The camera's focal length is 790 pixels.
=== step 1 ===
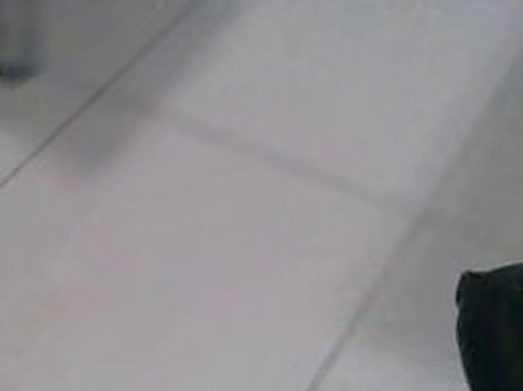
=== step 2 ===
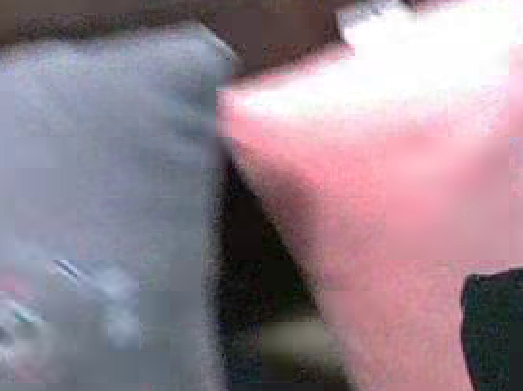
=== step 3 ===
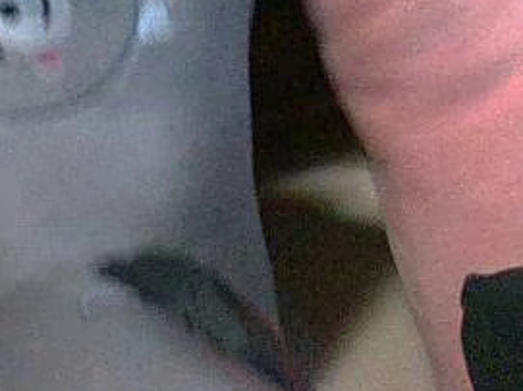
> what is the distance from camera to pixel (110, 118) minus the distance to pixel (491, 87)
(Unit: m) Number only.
-0.059
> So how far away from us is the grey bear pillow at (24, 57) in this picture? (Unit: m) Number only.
0.250
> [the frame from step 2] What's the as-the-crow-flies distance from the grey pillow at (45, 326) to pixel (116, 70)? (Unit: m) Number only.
0.095
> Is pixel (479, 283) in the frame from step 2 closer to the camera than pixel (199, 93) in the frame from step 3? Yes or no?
yes
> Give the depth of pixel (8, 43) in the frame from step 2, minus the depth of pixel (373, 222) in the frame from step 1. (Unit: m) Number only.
-0.731
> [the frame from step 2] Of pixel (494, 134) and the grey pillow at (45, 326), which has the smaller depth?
grey pillow at (45, 326)
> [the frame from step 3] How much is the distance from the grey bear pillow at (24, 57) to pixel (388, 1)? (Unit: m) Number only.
0.159
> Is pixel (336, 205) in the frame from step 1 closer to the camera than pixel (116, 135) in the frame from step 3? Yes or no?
no
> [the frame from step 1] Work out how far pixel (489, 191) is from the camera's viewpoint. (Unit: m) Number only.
1.075
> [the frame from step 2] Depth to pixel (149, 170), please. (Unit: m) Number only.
0.275
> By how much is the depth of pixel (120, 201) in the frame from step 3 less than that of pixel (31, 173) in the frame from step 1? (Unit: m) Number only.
0.846
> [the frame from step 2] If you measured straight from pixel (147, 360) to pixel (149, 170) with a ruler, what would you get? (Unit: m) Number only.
0.076
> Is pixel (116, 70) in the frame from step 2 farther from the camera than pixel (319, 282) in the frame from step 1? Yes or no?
no
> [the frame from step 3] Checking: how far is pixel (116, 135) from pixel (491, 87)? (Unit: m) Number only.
0.152
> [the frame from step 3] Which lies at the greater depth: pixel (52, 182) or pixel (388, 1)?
pixel (388, 1)
